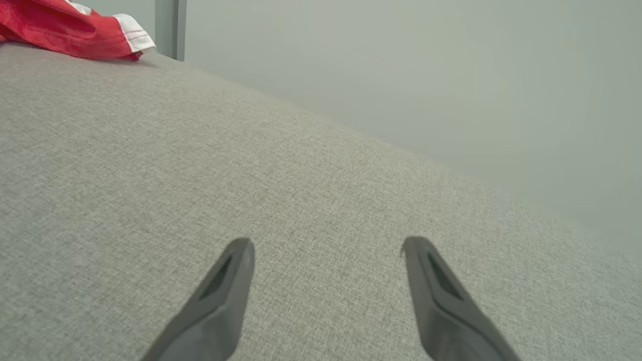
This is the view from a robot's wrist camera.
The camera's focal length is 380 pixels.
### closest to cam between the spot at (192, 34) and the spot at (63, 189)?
The spot at (63, 189)

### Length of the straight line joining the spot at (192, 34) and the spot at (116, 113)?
About 52.1 cm

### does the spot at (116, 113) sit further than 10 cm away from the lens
Yes

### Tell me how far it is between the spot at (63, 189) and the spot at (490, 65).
About 54.5 cm

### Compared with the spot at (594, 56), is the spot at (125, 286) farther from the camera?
No

